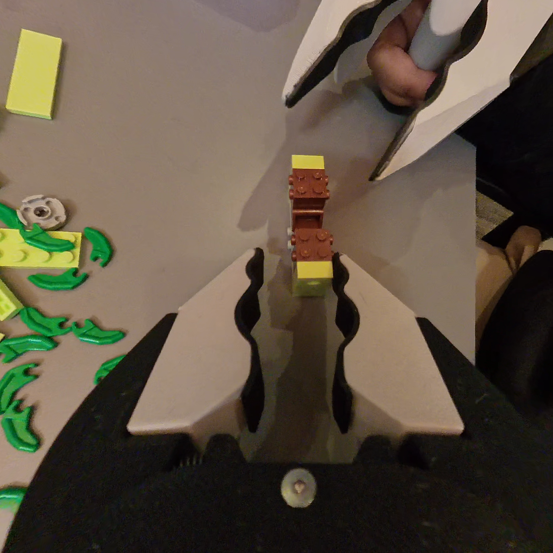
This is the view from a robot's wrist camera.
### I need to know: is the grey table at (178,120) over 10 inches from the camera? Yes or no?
no

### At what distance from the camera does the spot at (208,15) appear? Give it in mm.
approx. 206 millimetres

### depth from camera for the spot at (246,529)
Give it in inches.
approx. 1.8 inches

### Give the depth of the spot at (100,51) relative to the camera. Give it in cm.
approx. 17.5 centimetres

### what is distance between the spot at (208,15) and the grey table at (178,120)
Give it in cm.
approx. 8.9 centimetres

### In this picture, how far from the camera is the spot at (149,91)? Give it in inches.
approx. 6.9 inches

